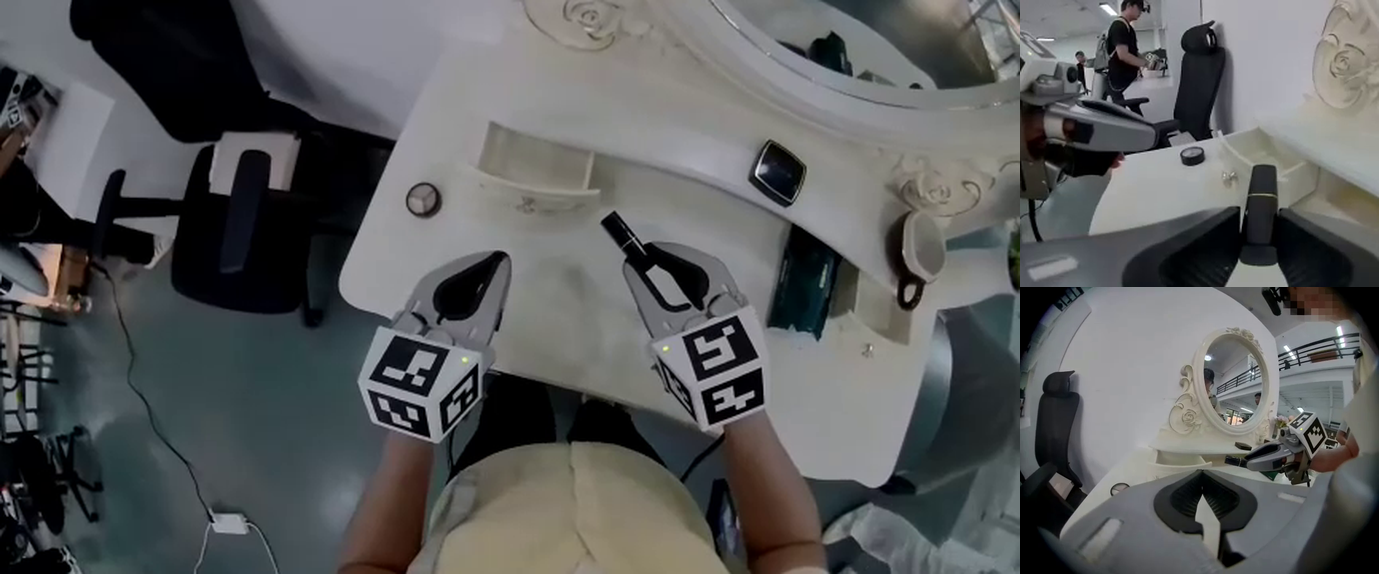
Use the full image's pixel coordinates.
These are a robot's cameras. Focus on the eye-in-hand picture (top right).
The distance from the camera to the surface at (1354, 146) is 19.0cm.
The Euclidean distance from the surface at (1354, 146) to the tube seen at (1258, 190) measures 17.8cm.
From the camera's viewpoint, the closer of the tube seen at (1258, 190) and the surface at (1373, 6) is the tube seen at (1258, 190).
The distance from the camera to the surface at (1315, 37) comes out to 31.1cm.
The surface at (1304, 236) has a depth from the camera of 7.6cm.
Looking through the camera, the surface at (1254, 212) is about 10.8cm away.
